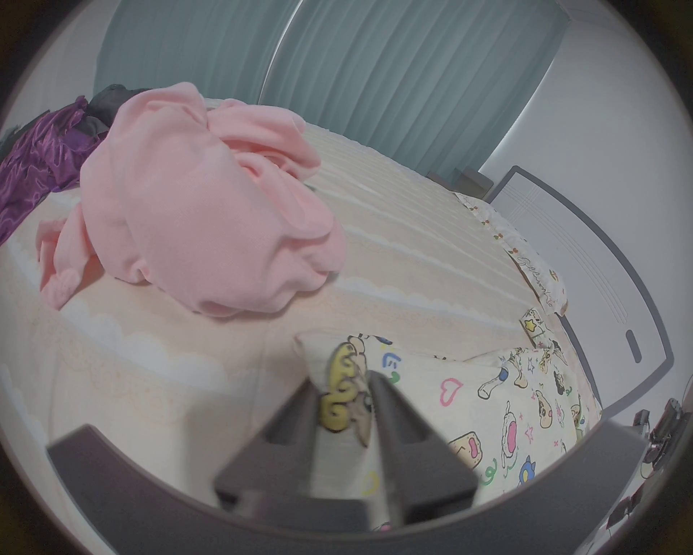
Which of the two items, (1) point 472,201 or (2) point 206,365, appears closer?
(2) point 206,365

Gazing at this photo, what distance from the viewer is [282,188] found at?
0.085 m

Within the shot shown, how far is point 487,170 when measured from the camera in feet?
3.658

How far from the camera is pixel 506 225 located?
656 millimetres

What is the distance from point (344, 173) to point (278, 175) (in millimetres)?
279

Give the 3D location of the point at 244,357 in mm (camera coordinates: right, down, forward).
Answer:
(-48, 38, 78)

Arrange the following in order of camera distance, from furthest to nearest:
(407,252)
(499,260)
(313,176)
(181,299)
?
(499,260) > (313,176) > (407,252) > (181,299)

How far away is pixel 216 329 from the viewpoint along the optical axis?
8.0 cm

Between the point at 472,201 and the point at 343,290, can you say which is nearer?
the point at 343,290

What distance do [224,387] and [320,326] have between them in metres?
0.058

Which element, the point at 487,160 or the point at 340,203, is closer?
the point at 340,203

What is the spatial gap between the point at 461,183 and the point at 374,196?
4.740 feet

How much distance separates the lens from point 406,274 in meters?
0.178

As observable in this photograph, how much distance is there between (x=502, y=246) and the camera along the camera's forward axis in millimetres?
619

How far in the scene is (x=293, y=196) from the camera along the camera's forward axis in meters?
0.090

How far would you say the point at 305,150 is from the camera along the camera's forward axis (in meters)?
0.143

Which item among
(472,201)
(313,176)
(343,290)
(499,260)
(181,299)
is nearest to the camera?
(181,299)

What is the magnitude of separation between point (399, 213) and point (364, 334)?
0.240m

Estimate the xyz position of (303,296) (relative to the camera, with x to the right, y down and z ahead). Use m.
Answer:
(-0.026, 0.012, 0.114)

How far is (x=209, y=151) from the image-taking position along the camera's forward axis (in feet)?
0.199

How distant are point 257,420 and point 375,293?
11.0cm

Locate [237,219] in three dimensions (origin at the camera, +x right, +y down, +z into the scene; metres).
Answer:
(-0.040, -0.022, 0.062)

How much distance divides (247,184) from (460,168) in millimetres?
1794
